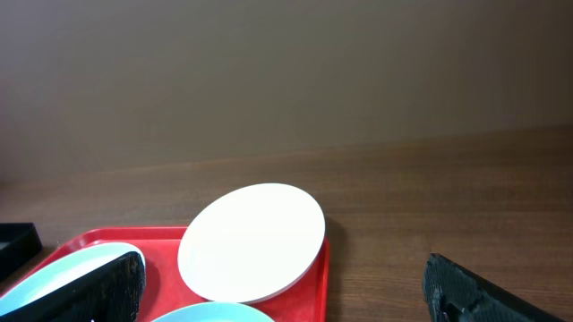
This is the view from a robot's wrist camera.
**Project the fingertip-to-plate @ x=252, y=241 vector onto the approach axis: how long is it (mm)? Use a full sentence.**
The approach depth from the fingertips to the plate @ x=252, y=241 is about 230mm.

**The tray @ x=297, y=305: still ahead of the fingertips after they advance 71mm in the direction they face? (yes/no)**
Yes.

**Is moving up or moving down in the wrist cam view what aims the gripper at the tray @ x=297, y=305? Use a full sentence.**
To be aimed dead at the tray @ x=297, y=305, I should move in my camera view down.

**Estimate how far the plate @ x=252, y=241 sits to the left or right of the gripper tips. I need it in mm. Use a full sentence.**
Taken left-right from the claw, the plate @ x=252, y=241 is located 44mm to the left.

